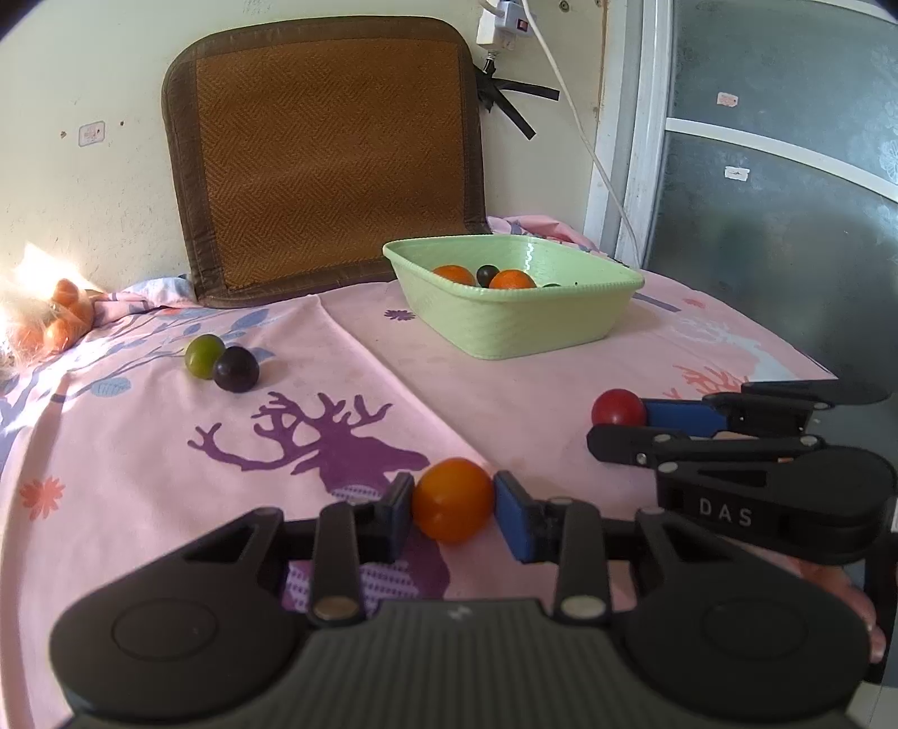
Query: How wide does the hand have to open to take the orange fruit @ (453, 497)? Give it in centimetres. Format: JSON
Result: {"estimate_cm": 3.1}
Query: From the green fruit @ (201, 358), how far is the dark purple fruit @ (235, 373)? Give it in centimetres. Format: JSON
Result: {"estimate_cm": 3.2}
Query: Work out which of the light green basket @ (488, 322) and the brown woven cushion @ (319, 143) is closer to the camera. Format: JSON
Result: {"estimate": "light green basket"}
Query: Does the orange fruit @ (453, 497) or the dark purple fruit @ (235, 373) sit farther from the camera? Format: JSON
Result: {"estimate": "dark purple fruit"}
